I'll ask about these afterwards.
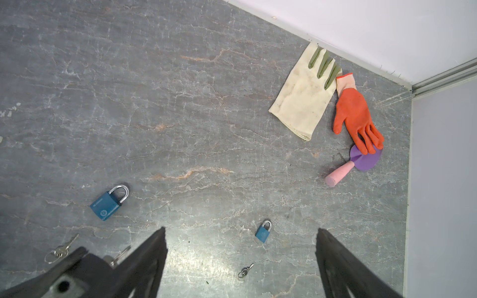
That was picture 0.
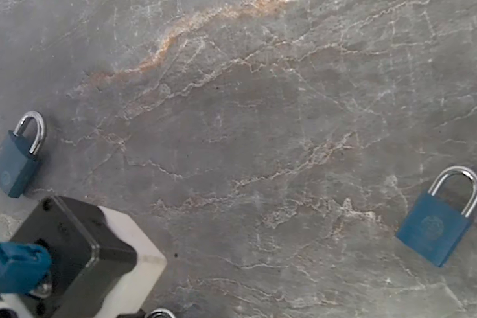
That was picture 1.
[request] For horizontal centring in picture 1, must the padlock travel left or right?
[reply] left
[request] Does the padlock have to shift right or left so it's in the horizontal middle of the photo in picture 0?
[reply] right
